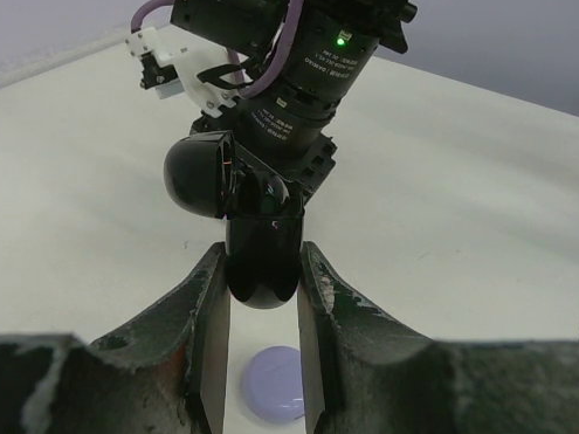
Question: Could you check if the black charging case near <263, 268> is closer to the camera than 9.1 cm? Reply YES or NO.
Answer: NO

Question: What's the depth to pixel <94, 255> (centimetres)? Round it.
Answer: About 38 cm.

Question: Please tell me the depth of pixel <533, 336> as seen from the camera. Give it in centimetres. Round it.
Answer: I'd estimate 36 cm.

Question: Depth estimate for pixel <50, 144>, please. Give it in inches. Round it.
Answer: The depth is 19 in.

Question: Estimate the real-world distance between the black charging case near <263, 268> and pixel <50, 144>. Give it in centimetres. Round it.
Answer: Around 47 cm.

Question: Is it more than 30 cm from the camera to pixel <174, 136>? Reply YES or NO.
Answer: YES

